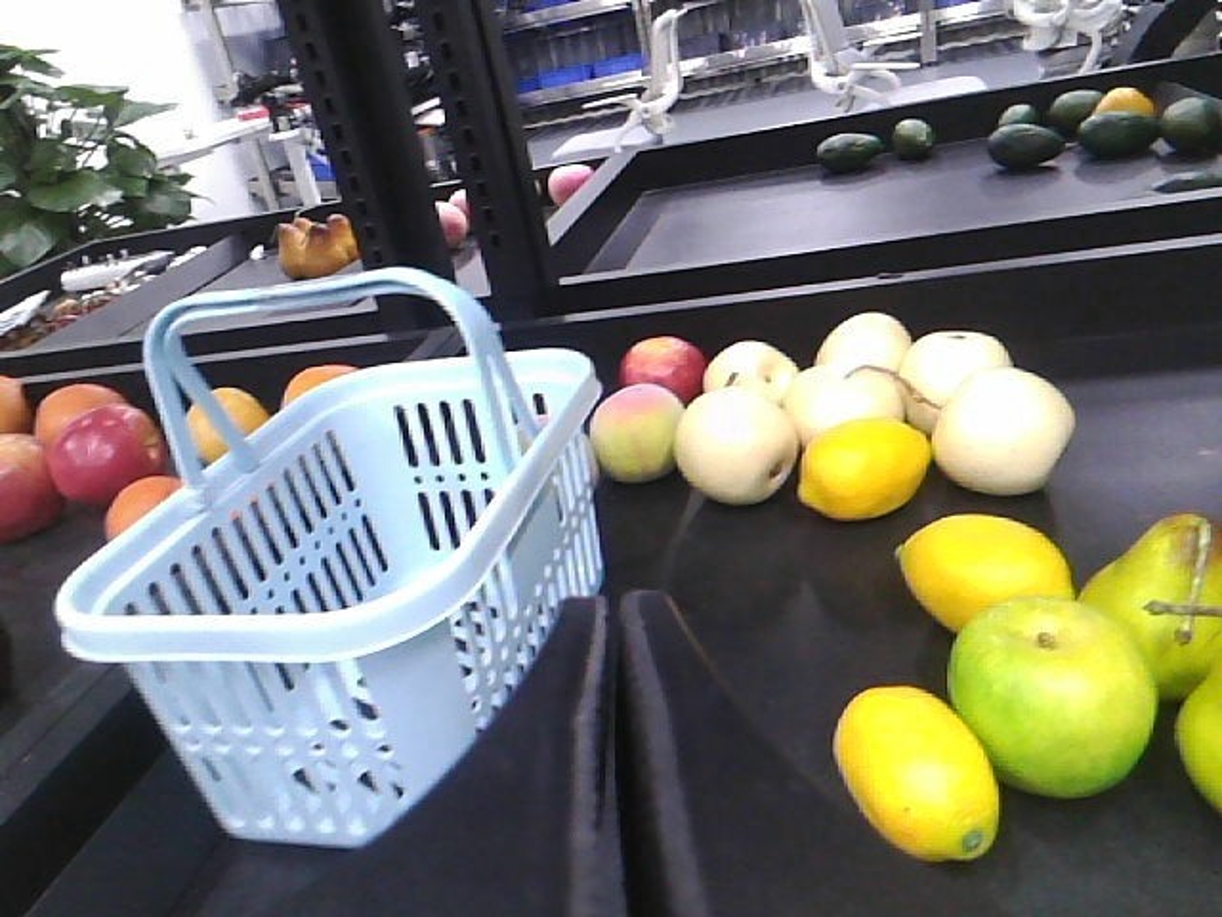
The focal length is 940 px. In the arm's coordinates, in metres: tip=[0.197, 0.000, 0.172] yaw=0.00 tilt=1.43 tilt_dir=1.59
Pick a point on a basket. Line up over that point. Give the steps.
Basket: at (361, 631)
Spot straight below the gripper: below the picture
Gap right in the picture ≈ -0.113 m
Gap up in the picture ≈ 0.184 m
Picture right, in the arm's axes = (cos(yaw), sin(yaw)) = (cos(0.00), sin(0.00)) = (1.000, 0.000)
Picture up, in the arm's axes = (-sin(yaw), cos(yaw)) = (0.000, 1.000)
Move = gap right · picture right + gap up · picture up = -0.113 · (1.000, 0.000) + 0.184 · (0.000, 1.000) = (-0.113, 0.184) m
Goal = tip + move = (0.197, 0.000) + (-0.113, 0.184) = (0.084, 0.184) m
Distance to move = √((-0.113)² + 0.184²) = 0.216 m
Lined up before the move (within 0.02 m)? 0.216 ≥ 0.02, so no
